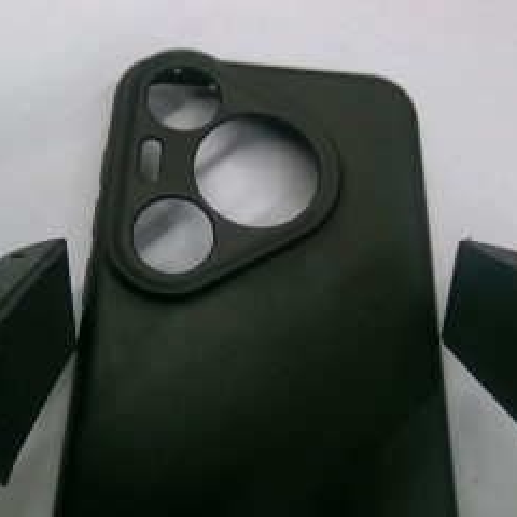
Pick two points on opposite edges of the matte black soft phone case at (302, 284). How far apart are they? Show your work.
Physical span ≈ 6.9 cm
Endpoints: (89, 284), (431, 284)
Span in pixels = 431 - 89 = 342 px
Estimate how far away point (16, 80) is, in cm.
12.9
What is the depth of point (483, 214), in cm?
12.3
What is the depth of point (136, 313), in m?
0.090
